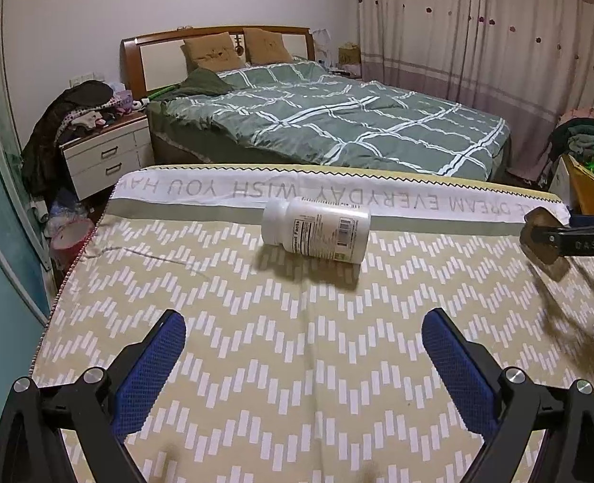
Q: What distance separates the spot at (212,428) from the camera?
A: 0.136 m.
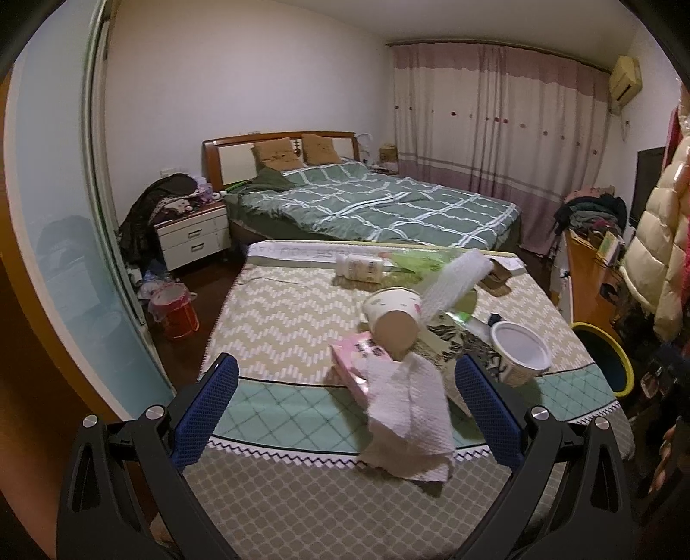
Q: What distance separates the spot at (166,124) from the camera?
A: 1.531 m.
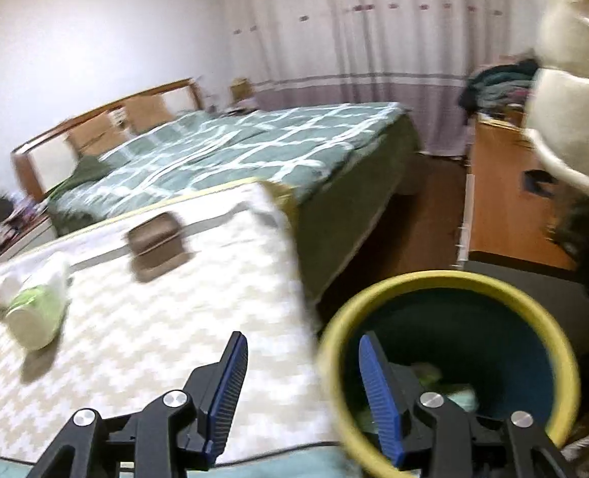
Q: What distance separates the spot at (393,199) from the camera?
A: 2.084 m.
